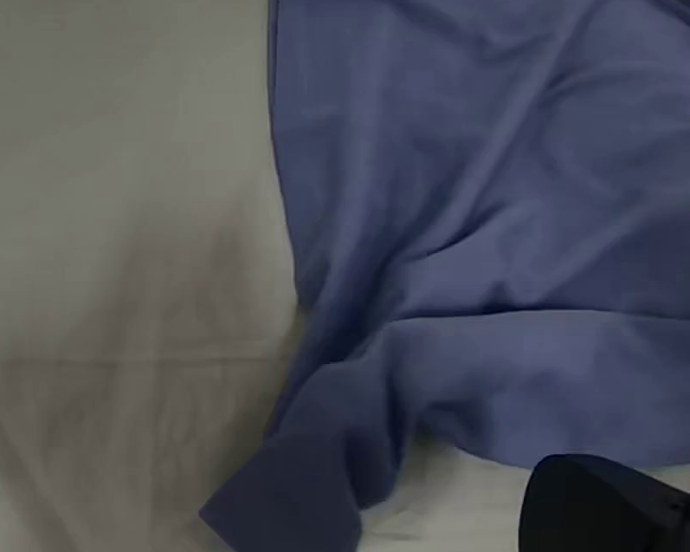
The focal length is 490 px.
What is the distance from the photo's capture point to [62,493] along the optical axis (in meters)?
0.12

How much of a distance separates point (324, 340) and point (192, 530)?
0.243 feet

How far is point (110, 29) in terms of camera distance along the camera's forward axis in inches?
8.29

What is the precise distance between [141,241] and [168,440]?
7.2 centimetres

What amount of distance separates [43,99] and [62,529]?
0.18m

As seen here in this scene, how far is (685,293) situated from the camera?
220 mm

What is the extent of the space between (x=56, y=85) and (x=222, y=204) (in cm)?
10.5

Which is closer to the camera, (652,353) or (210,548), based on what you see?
(210,548)

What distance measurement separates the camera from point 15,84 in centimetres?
18.2

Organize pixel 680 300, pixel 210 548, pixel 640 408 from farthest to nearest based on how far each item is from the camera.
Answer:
pixel 680 300, pixel 640 408, pixel 210 548

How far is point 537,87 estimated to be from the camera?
268 millimetres

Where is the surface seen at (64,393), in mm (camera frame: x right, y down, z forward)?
(-87, 40, 136)

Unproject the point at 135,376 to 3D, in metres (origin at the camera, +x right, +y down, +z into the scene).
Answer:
(-0.066, 0.034, 0.146)

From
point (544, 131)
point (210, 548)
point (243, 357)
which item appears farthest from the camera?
point (544, 131)

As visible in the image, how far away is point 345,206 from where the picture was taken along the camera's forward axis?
192mm

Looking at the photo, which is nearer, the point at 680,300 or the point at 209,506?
the point at 209,506

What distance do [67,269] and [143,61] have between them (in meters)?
0.12

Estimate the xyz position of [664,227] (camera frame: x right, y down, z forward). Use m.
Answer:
(0.181, -0.022, 0.241)

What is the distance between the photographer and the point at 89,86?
192 mm

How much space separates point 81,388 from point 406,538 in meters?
0.12

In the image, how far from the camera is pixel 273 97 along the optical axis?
0.700 ft

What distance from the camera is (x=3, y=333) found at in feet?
0.45

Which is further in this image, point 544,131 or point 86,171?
point 544,131
